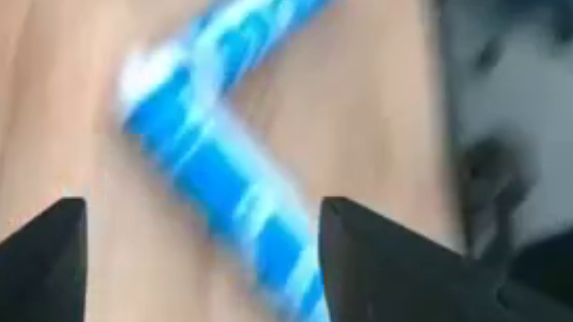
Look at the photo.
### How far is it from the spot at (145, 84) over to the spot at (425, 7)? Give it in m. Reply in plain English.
The real-world distance between the spot at (145, 84) and the spot at (425, 7) is approximately 0.325 m.

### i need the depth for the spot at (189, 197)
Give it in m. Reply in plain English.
By my estimate, the spot at (189, 197) is 0.422 m from the camera.

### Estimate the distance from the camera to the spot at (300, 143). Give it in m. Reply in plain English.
The spot at (300, 143) has a depth from the camera of 0.489 m.

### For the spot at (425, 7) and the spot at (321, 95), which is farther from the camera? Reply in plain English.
Looking at the spot at (425, 7) and the spot at (321, 95), the one further back is the spot at (425, 7).

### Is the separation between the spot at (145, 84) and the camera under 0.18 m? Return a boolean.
False

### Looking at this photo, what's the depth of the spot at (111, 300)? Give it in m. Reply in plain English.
By my estimate, the spot at (111, 300) is 0.373 m from the camera.

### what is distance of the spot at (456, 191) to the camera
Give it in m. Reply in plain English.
The estimated depth of the spot at (456, 191) from the camera is 0.546 m.

